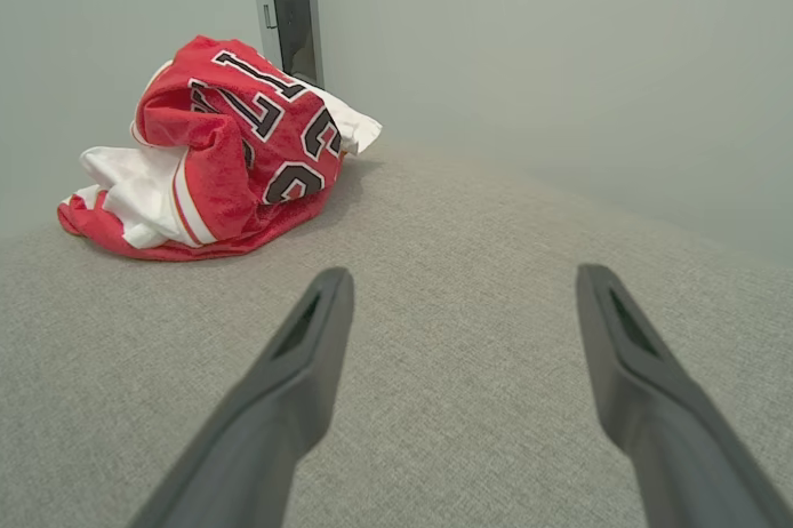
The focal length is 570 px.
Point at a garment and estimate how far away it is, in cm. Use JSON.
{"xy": [242, 133], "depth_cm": 38.2}
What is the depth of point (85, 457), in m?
0.257
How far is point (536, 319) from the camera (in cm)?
32.6
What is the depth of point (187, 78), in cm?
36.9
